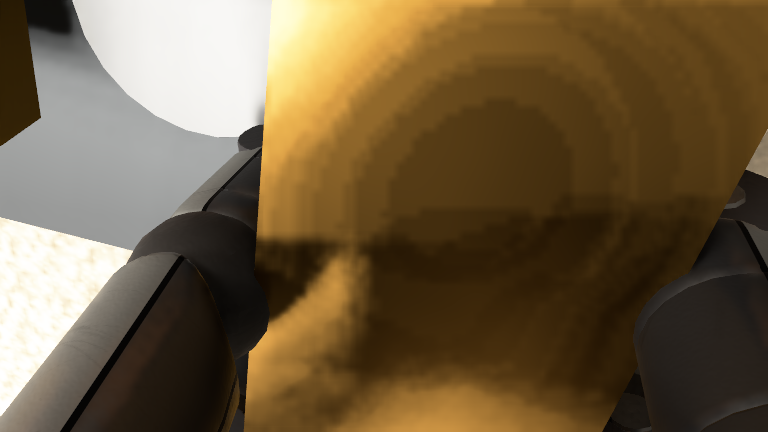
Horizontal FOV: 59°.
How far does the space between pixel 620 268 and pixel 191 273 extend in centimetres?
4.5

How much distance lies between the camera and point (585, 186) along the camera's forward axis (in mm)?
65

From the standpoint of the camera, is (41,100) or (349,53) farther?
(41,100)

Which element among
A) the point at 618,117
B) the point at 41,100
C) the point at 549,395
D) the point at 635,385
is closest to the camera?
the point at 618,117

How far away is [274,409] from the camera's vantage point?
0.303 ft

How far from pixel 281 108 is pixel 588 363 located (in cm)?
4.5

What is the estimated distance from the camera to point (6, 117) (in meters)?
0.122

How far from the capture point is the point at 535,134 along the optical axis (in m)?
0.063

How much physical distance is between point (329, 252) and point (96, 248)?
133 millimetres

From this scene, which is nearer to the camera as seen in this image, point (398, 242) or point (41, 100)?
point (398, 242)

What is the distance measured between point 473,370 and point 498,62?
3.9 cm

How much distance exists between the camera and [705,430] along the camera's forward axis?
0.054 meters

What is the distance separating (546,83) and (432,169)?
0.046 ft

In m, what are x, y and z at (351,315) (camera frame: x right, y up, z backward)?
(-0.004, -0.012, -0.080)

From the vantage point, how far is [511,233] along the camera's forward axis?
0.229 ft

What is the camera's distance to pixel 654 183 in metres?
0.064

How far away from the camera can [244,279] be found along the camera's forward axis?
7.9 centimetres

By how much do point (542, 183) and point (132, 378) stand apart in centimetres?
4.2

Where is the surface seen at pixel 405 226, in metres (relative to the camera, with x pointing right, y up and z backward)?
(0.002, -0.001, -0.072)

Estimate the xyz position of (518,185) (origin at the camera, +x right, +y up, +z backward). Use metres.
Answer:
(0.013, 0.003, -0.067)

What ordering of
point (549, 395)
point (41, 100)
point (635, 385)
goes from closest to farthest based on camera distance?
1. point (549, 395)
2. point (635, 385)
3. point (41, 100)

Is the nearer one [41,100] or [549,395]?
[549,395]

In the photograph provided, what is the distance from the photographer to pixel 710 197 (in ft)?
0.209
